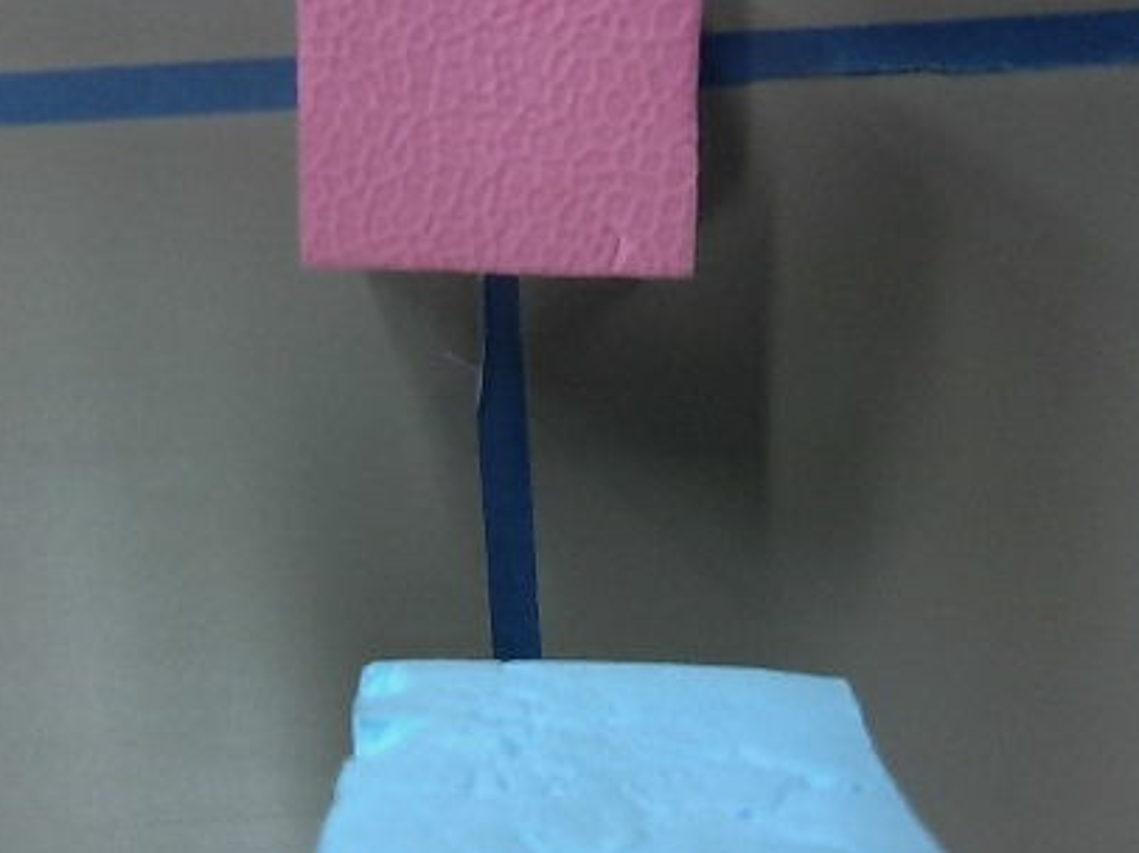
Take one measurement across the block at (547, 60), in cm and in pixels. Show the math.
Actual size ≈ 5.8 cm
Edges: (299, 54), (697, 64)
Size in pixels = √((697 - 299)² + (64 - 54)²) = 398 px
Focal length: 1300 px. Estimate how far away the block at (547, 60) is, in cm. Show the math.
Depth = focal length × actual size / size in pixels = 1300 × 5.8 / 398 = 18.9 cm
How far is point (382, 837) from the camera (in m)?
0.121
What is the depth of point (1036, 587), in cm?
26.1
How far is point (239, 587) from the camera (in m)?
0.264
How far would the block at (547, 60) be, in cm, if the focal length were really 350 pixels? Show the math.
Depth = focal length × actual size / size in pixels = 350 × 5.8 / 398 = 5.1 cm
